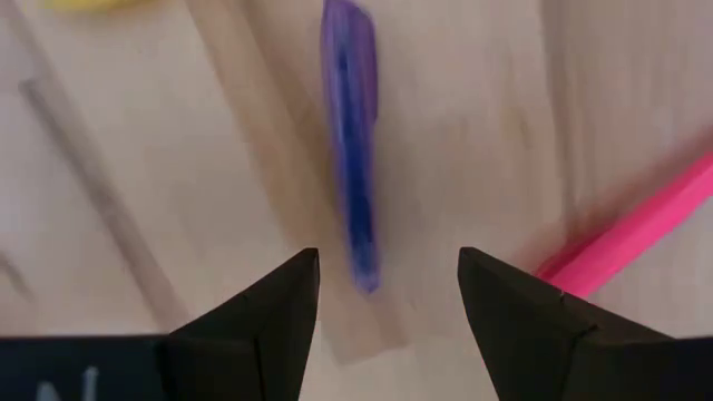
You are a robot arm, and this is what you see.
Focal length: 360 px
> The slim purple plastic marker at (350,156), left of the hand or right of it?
left
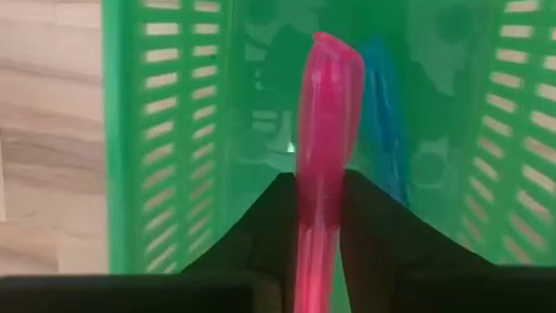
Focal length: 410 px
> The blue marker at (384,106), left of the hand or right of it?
right
